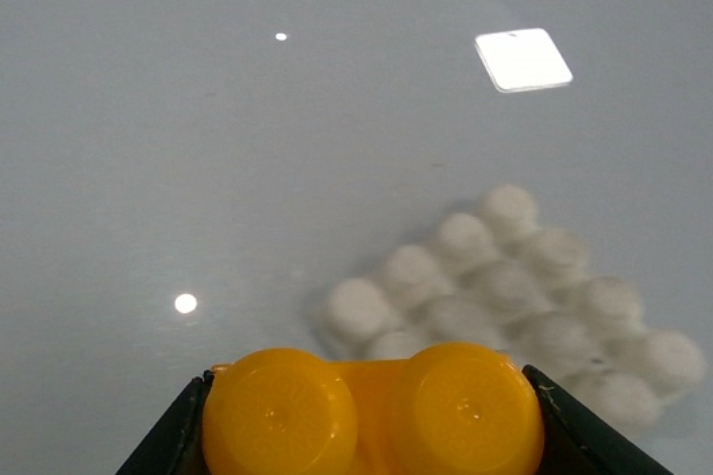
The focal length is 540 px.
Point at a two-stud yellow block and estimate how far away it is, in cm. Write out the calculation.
Location: (428, 437)
Edge pixels: (203, 441), (541, 429)
Size in the image = √((541 − 203)² + (441 − 429)²) = 338 px
Physical size ≈ 5.2 cm
Distance = focal length × physical size ÷ size in the image = 540 × 5.2 ÷ 338 = 8.3 cm
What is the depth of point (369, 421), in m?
0.095
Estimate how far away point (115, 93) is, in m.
0.357
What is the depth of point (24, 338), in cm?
26.8
